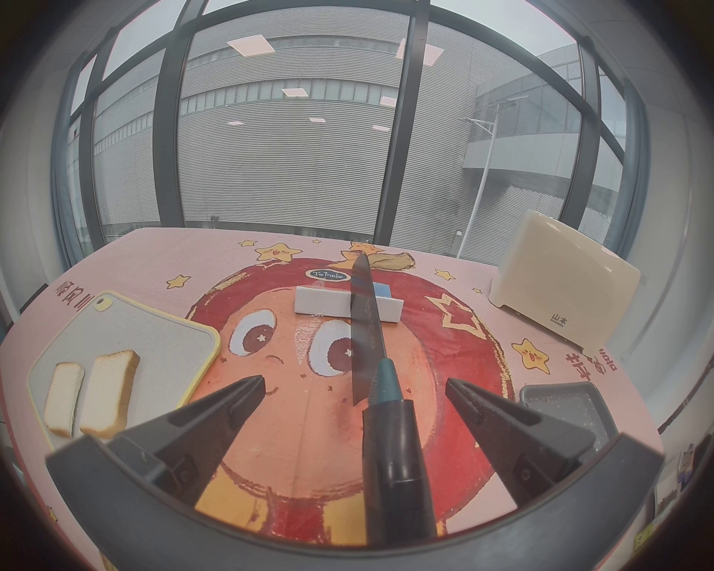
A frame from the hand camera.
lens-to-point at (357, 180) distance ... 100.5 centimeters
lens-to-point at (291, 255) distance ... 32.2 centimeters
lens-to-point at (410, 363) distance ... 16.6 centimeters
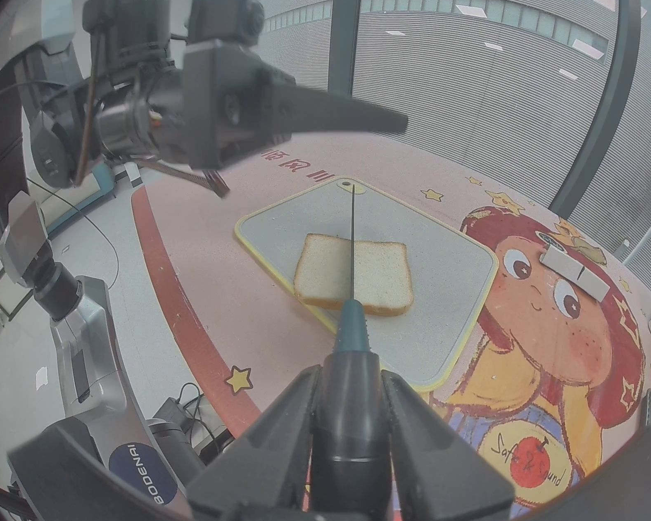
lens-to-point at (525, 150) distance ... 71.2 centimeters
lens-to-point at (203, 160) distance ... 7.8 centimeters
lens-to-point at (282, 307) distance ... 16.9 centimeters
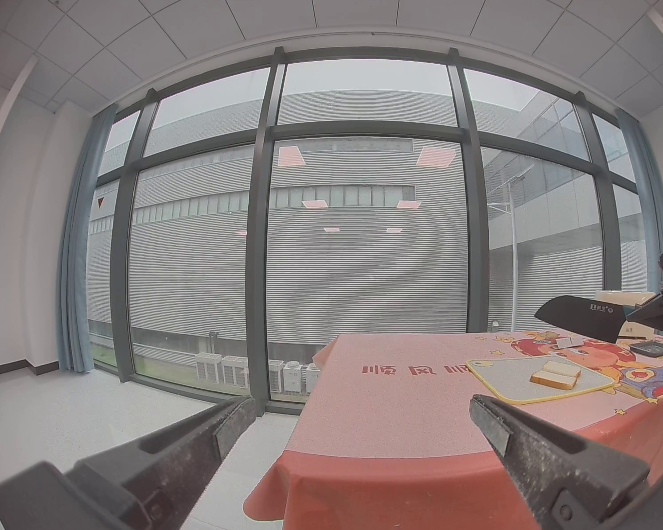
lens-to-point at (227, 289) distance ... 157.7 centimeters
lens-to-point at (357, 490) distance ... 14.8 centimeters
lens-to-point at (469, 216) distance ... 140.1 centimeters
